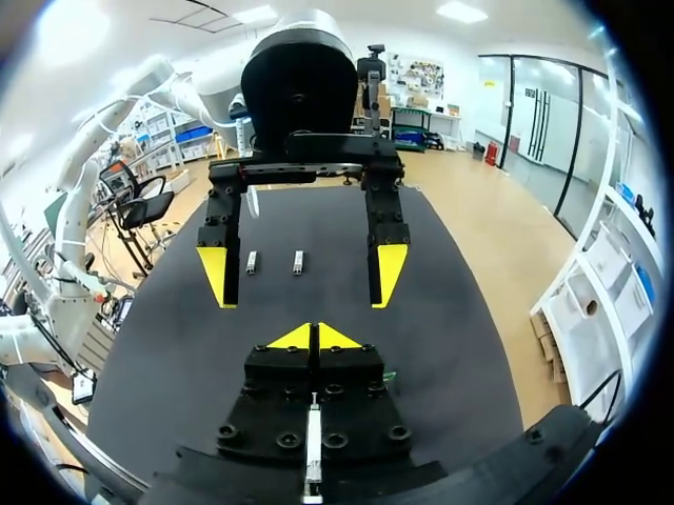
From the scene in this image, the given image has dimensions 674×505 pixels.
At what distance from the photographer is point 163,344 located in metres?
0.27

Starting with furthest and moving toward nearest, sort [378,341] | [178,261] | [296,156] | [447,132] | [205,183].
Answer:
[447,132] > [205,183] > [178,261] > [378,341] > [296,156]

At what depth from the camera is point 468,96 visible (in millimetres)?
2929

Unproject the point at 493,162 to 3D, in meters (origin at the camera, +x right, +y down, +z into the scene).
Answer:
(3.227, -1.566, 3.069)

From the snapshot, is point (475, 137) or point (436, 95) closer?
point (436, 95)

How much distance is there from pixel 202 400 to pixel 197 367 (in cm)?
5.2

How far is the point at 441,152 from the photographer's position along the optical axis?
3.37 metres

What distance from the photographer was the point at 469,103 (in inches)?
119.41

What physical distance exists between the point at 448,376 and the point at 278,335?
0.24 meters

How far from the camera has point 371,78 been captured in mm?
1629

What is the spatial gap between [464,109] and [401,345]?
4.90 metres

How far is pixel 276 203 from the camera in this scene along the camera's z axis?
58.0 centimetres

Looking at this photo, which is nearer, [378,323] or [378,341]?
[378,341]

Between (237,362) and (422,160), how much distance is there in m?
3.46

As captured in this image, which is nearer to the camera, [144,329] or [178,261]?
[144,329]

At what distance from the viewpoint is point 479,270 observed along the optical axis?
4.252 ft

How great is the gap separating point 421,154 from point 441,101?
1435mm

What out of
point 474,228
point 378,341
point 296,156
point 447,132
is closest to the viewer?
point 296,156

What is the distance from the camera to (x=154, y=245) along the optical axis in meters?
1.51

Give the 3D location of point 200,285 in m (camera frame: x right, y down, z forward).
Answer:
(-0.229, 0.076, 0.368)

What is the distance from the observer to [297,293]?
351 millimetres

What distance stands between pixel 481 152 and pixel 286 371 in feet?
15.38

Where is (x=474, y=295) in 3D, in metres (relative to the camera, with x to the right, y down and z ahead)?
(0.260, 0.086, 0.310)
